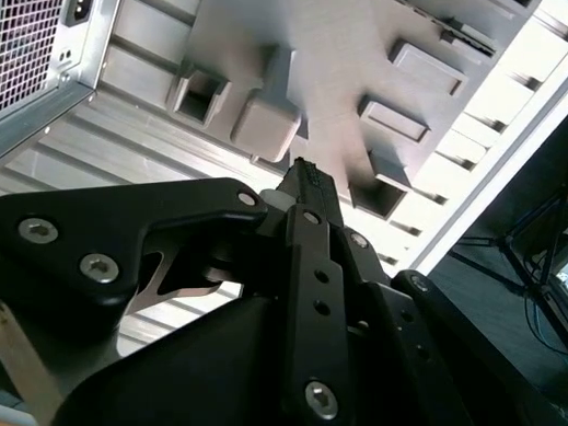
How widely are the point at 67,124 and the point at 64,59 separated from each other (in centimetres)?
8.2

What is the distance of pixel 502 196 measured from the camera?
133.6 cm

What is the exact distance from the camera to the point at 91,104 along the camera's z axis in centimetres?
36.0

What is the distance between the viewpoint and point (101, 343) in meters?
0.075

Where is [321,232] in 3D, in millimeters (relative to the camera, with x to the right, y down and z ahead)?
(10, 5, 121)

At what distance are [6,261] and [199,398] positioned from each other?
0.039 metres

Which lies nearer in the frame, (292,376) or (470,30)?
(292,376)

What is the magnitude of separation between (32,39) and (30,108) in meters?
0.046

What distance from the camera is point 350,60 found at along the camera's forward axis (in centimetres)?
33.0

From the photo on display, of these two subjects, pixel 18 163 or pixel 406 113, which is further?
pixel 18 163

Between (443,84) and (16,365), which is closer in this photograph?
(16,365)

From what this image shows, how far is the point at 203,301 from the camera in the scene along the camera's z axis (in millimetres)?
474

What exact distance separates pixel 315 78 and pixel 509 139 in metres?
0.174

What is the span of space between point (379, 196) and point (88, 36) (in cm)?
26.6

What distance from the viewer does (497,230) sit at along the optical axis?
1.402 metres

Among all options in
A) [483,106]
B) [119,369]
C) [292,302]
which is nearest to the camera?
[119,369]

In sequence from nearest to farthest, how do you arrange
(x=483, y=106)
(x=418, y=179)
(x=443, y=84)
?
1. (x=443, y=84)
2. (x=483, y=106)
3. (x=418, y=179)

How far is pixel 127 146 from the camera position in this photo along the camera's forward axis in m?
0.379

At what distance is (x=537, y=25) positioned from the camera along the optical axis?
320 mm

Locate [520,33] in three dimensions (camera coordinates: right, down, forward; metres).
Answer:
(0.176, -0.134, 0.323)

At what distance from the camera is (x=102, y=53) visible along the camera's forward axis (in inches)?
12.98

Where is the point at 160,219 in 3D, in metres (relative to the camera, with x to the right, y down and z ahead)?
(-0.027, 0.001, 0.094)

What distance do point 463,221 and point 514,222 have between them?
44.16 inches
